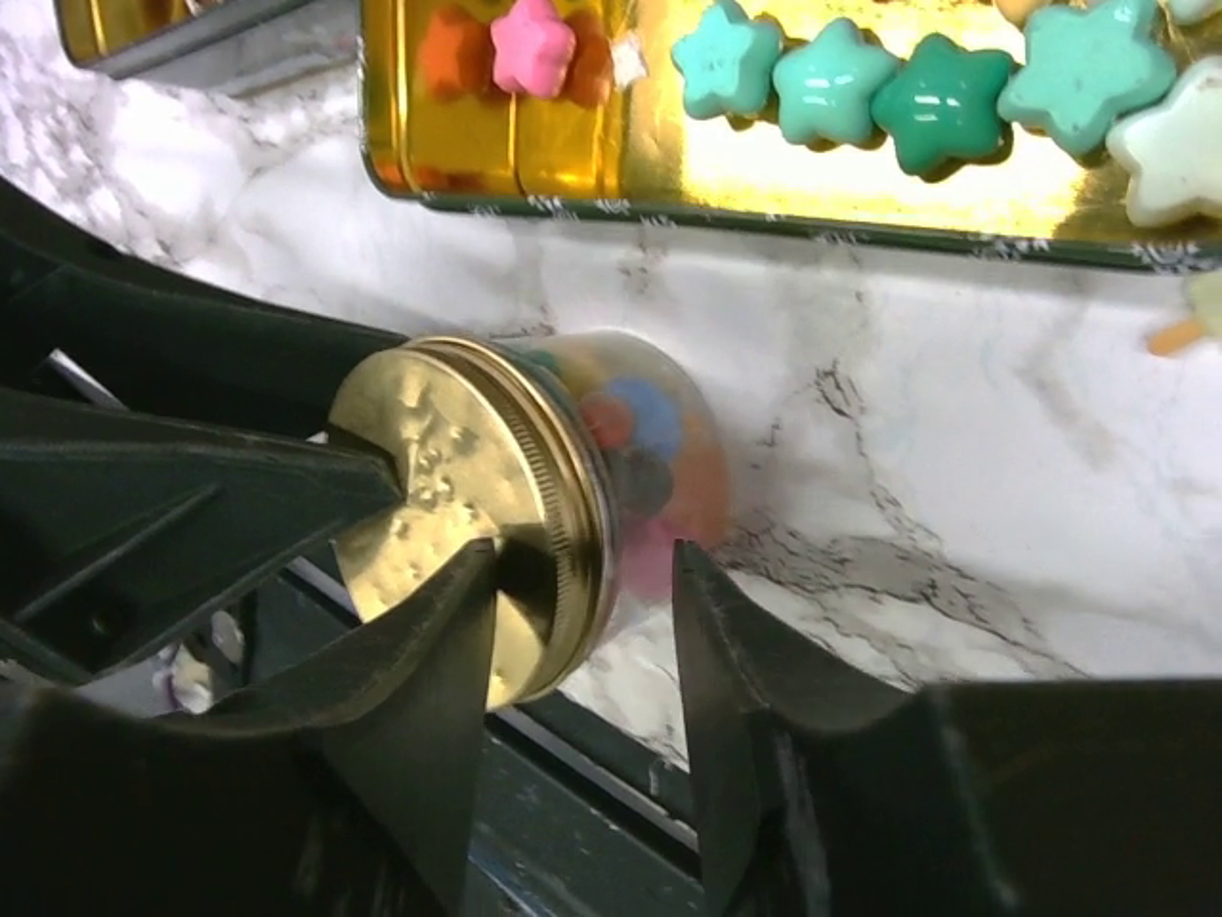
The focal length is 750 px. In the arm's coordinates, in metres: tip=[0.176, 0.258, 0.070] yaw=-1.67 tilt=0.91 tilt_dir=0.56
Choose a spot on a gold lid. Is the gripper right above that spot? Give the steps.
Gold lid: pixel (489, 459)
Spot straight below the gripper: (585, 561)
Error right in the image ≈ -0.016 m
Error up in the image ≈ 0.021 m
Image right, in the arm's axes = (cos(yaw), sin(yaw)) = (cos(-1.67), sin(-1.67)) = (-0.099, -0.995)
Image up, in the arm's axes = (-sin(yaw), cos(yaw)) = (0.995, -0.099)
Move = error right × image right + error up × image up = -0.016 × (-0.099, -0.995) + 0.021 × (0.995, -0.099) = (0.022, 0.014) m
Target = tip + move = (0.176, 0.258) + (0.022, 0.014) = (0.198, 0.272) m
Length of the move = √(0.022² + 0.014²) = 0.026 m
Lined up (within 0.02 m)? 0.026 ≥ 0.02, so no
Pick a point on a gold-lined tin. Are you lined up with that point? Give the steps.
Gold-lined tin: pixel (655, 157)
Spot straight below the gripper: (585, 561)
Error right in the image ≈ -0.020 m (as if seen from straight overhead; perspective puts the point's pixel right of the landing spot)
Error up in the image ≈ 0.086 m
Image right, in the arm's axes = (cos(yaw), sin(yaw)) = (cos(-1.67), sin(-1.67)) = (-0.099, -0.995)
Image up, in the arm's axes = (-sin(yaw), cos(yaw)) = (0.995, -0.099)
Move = error right × image right + error up × image up = -0.020 × (-0.099, -0.995) + 0.086 × (0.995, -0.099) = (0.088, 0.011) m
Target = tip + move = (0.176, 0.258) + (0.088, 0.011) = (0.264, 0.269) m
Length of the move = √(0.088² + 0.011²) = 0.089 m
Lined up (within 0.02 m)? 0.089 ≥ 0.02, so no
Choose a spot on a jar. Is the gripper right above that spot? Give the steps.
Jar: pixel (569, 447)
Spot straight below the gripper: (585, 561)
Error right in the image ≈ -0.004 m
Error up in the image ≈ 0.023 m
Image right, in the arm's axes = (cos(yaw), sin(yaw)) = (cos(-1.67), sin(-1.67)) = (-0.099, -0.995)
Image up, in the arm's axes = (-sin(yaw), cos(yaw)) = (0.995, -0.099)
Move = error right × image right + error up × image up = -0.004 × (-0.099, -0.995) + 0.023 × (0.995, -0.099) = (0.023, 0.002) m
Target = tip + move = (0.176, 0.258) + (0.023, 0.002) = (0.199, 0.260) m
Length of the move = √(0.023² + 0.002²) = 0.023 m
Lined up (within 0.02 m)? 0.023 ≥ 0.02, so no
